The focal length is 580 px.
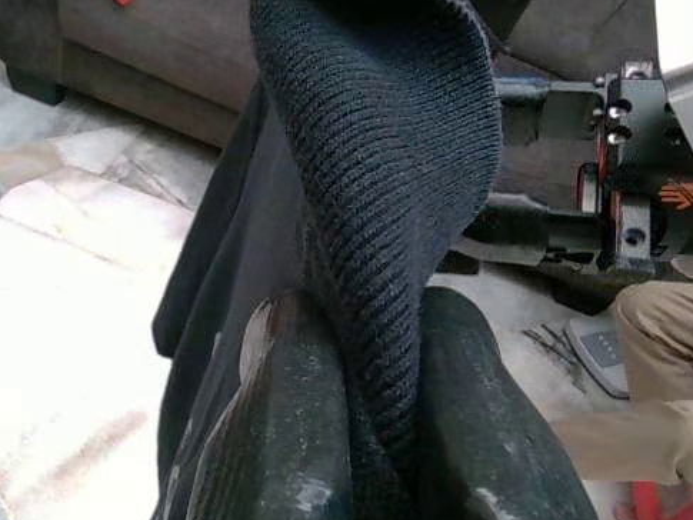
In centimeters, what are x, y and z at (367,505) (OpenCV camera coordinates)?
(0.2, 2.7, 6.4)

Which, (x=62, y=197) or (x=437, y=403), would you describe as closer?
(x=437, y=403)

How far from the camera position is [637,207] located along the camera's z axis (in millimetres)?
193

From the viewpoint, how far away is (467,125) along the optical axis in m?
0.090

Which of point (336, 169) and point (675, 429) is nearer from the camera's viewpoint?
point (336, 169)

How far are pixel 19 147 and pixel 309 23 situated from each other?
4.397 feet

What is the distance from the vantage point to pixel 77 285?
1020mm

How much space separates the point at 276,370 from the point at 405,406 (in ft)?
0.049

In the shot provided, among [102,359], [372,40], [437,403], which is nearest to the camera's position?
[437,403]

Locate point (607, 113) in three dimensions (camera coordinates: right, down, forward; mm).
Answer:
(86, -48, 195)

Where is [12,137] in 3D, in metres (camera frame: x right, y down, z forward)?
(-0.725, -0.265, 1.221)

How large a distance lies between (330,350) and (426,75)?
4.6cm

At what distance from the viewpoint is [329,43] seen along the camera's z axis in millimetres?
82

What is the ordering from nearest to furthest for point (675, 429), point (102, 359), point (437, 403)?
point (437, 403) → point (675, 429) → point (102, 359)

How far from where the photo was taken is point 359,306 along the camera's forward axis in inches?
2.62

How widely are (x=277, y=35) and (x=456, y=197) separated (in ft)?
0.116

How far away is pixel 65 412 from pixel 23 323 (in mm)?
182

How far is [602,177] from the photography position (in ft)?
0.661

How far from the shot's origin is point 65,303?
986 mm

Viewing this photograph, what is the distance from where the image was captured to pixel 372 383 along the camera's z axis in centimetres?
6.5

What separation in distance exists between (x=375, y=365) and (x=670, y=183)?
162 mm

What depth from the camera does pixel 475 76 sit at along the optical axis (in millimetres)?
91

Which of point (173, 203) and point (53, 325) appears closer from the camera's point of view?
point (53, 325)
